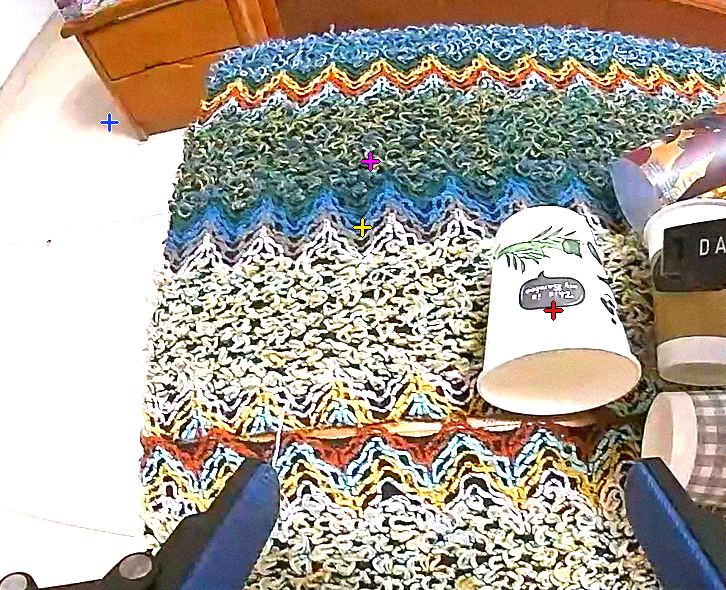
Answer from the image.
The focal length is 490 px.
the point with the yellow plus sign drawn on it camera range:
293 millimetres
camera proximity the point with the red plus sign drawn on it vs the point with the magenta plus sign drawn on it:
the point with the red plus sign drawn on it
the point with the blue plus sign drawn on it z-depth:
1397 millimetres
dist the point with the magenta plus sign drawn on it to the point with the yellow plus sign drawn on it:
50 millimetres
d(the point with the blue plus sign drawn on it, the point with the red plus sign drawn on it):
1644 millimetres
